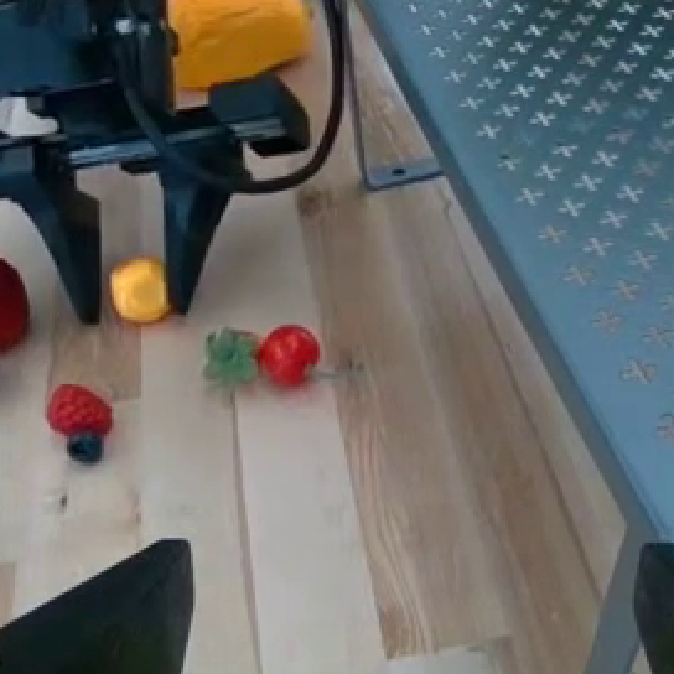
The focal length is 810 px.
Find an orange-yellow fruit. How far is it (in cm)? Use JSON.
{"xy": [137, 286], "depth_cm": 38.2}
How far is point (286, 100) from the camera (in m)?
0.352
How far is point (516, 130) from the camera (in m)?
0.217
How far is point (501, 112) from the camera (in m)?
0.222
